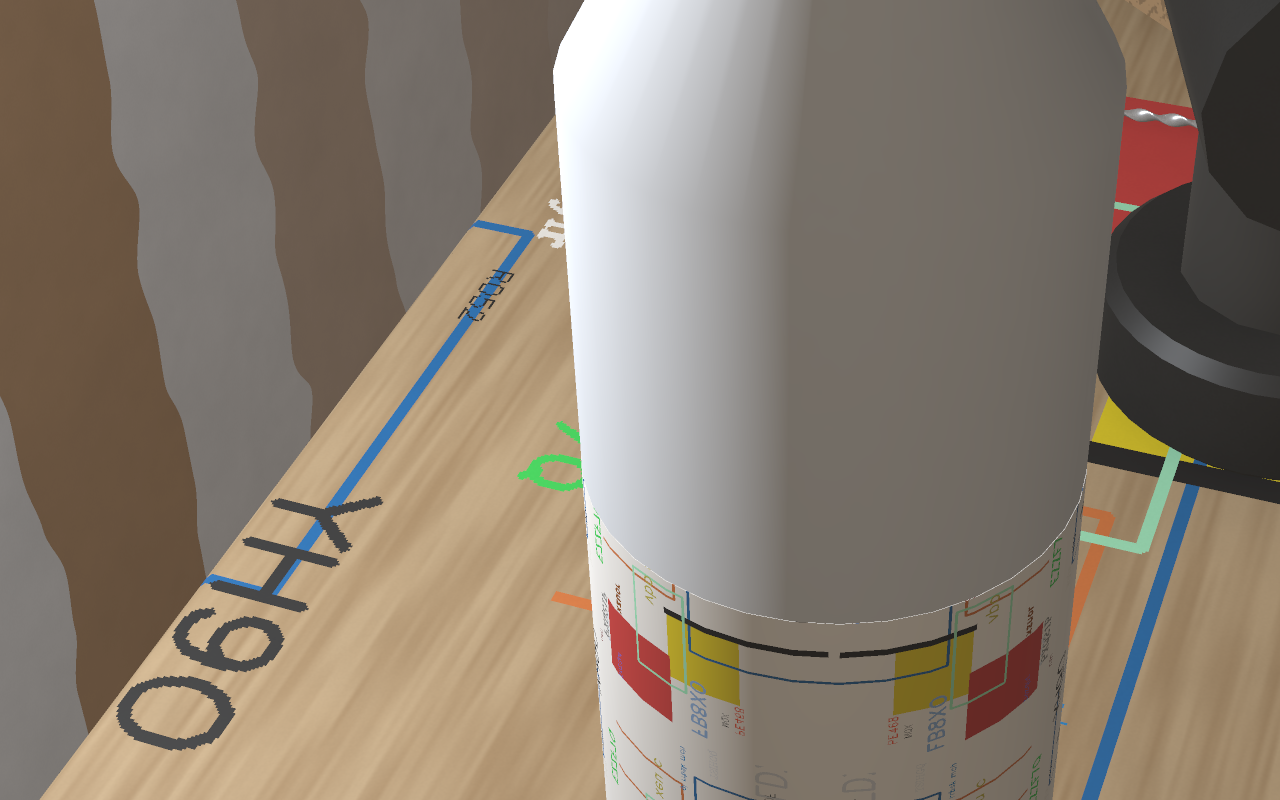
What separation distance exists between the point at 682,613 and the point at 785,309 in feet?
0.235

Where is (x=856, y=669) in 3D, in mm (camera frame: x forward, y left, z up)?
(393, -35, -44)

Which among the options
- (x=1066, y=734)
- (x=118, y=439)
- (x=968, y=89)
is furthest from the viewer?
(x=118, y=439)

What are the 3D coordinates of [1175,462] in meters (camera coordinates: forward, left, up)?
(0.645, -0.144, -0.017)

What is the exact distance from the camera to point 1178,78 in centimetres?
78.9

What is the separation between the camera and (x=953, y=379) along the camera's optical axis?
357 millimetres

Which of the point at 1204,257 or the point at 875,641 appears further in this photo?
the point at 1204,257

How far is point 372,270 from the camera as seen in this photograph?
1.360m

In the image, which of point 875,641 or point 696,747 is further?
point 696,747

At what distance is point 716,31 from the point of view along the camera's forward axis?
337 millimetres

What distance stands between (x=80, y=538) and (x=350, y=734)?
1.882 feet

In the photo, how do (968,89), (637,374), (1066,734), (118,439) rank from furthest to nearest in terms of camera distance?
(118,439)
(1066,734)
(637,374)
(968,89)

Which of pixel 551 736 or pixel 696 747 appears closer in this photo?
pixel 696 747

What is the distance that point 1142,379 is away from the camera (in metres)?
0.640

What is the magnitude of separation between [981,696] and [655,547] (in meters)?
0.063

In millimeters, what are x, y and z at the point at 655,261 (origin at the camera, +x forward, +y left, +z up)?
(353, -2, 20)

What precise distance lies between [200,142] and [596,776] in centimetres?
65.0

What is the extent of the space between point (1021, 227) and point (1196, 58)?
0.836ft

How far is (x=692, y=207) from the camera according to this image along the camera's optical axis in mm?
342

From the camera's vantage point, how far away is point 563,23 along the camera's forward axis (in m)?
1.552

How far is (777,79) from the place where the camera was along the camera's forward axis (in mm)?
334

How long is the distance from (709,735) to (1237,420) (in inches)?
10.27

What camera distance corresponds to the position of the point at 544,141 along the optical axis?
77.5 cm
